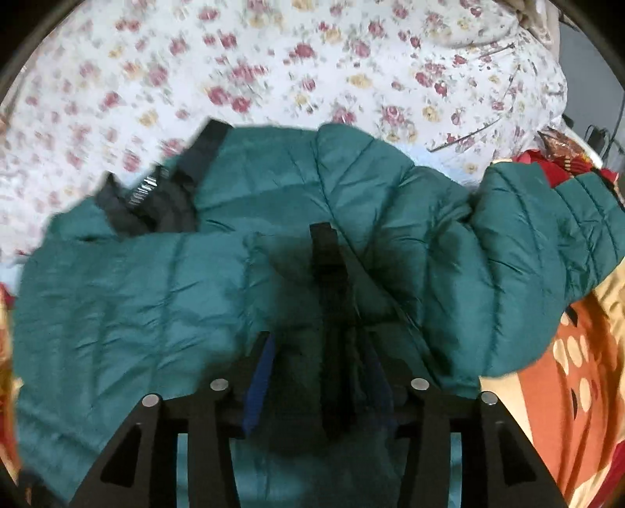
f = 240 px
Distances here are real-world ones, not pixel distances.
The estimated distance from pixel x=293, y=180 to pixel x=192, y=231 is 8.5 centimeters.
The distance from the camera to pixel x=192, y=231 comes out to 16.2 centimeters.
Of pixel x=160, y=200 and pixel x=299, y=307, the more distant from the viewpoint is pixel x=160, y=200.
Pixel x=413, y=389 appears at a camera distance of 7.1 centimeters.
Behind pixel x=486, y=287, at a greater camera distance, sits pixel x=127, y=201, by 6.2 centimeters.
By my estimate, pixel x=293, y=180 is 17.1 centimeters from the camera.
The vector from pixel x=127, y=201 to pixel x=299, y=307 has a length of 19.7 centimeters.
